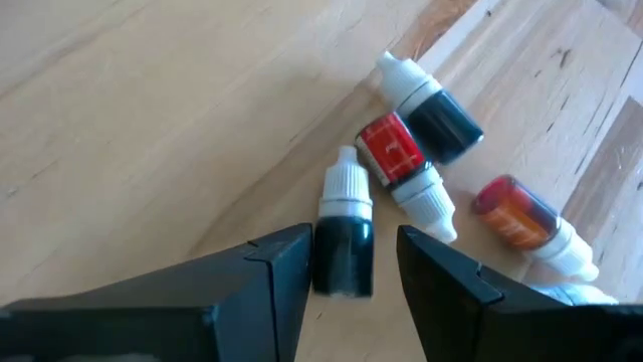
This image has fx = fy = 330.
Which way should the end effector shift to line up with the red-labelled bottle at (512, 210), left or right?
From what I can see, right.

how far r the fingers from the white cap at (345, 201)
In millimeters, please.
Estimated at 16 millimeters.

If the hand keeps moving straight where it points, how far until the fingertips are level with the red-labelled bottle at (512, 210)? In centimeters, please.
About 0.5 centimeters along the axis.

